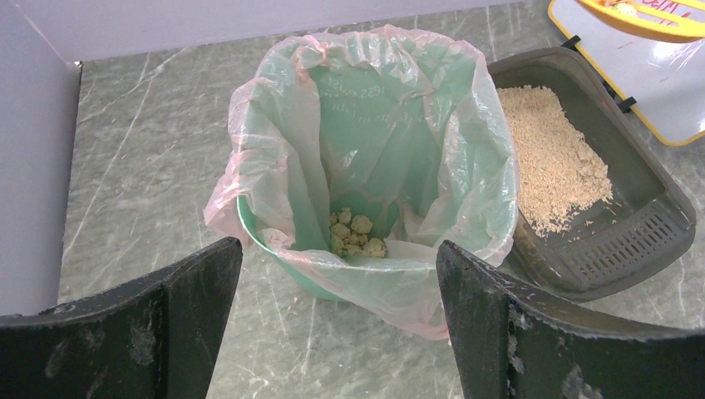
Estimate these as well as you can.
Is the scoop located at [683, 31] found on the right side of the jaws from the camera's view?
yep
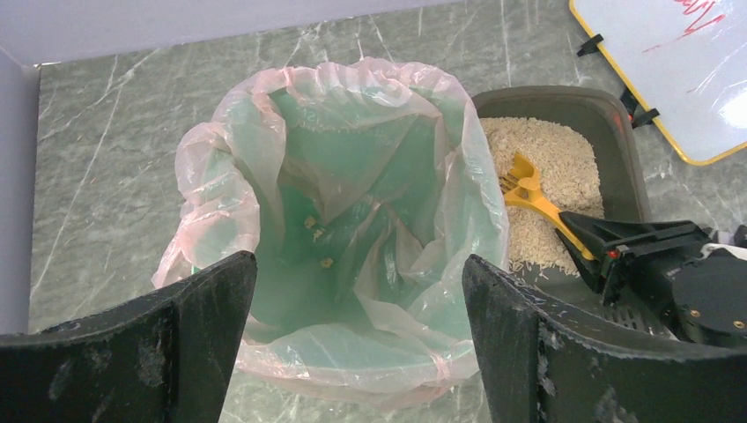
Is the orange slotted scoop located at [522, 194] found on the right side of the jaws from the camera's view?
yep
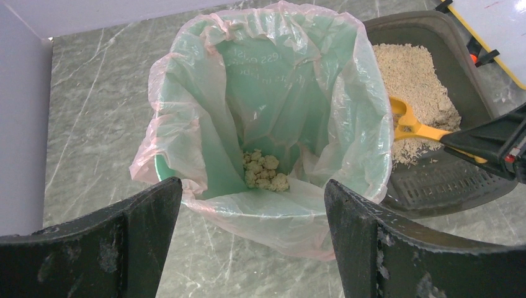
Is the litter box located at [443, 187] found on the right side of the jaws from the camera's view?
yep
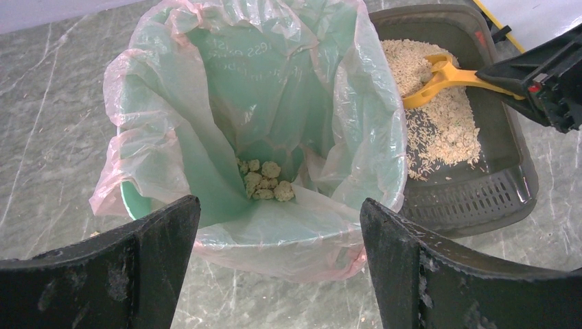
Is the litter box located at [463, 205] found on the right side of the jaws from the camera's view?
yep
